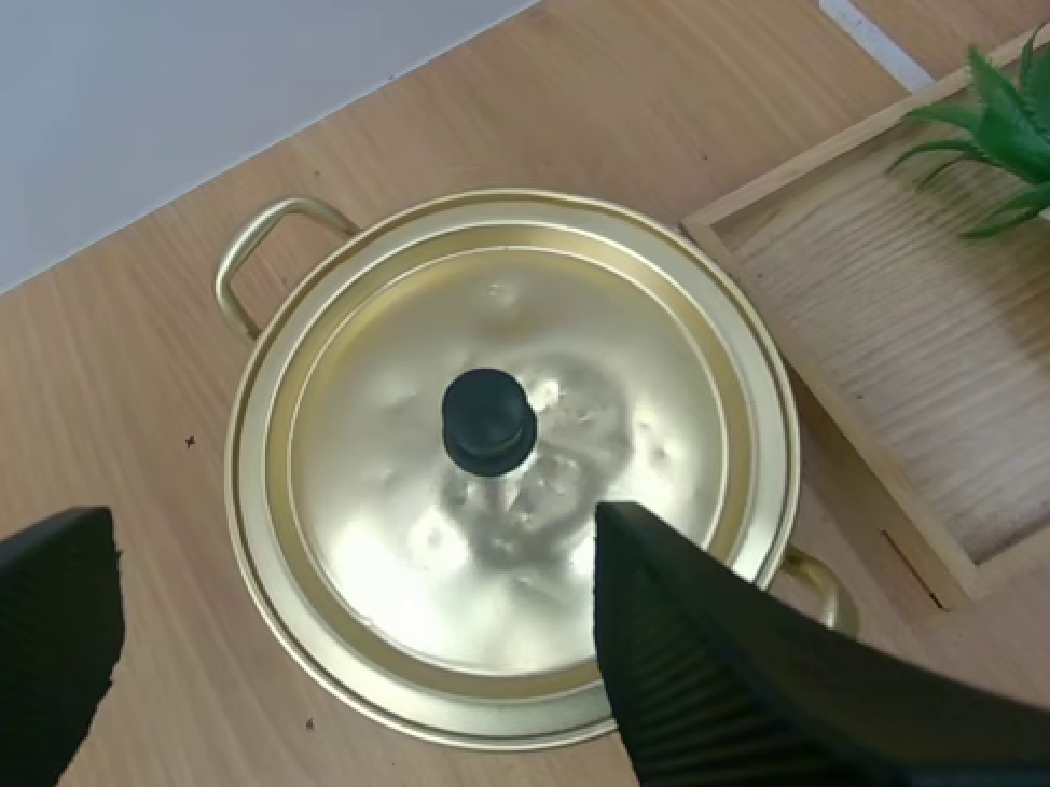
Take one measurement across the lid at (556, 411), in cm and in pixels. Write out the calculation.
Physical size ≈ 16.8 cm
Edges: (293, 653), (714, 267)
Apparent size = sqrt((714 - 293)^2 + (653 - 267)^2) = 571 px
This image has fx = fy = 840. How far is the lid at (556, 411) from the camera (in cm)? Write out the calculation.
Depth = focal length * physical size / apparent size = 840 * 16.8 / 571 = 24.7 cm
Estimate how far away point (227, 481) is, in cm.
25.8
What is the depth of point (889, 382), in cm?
29.7
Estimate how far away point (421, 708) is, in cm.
22.4
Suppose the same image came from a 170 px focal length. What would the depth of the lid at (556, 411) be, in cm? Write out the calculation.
Depth = focal length * physical size / apparent size = 170 * 16.8 / 571 = 5.0 cm
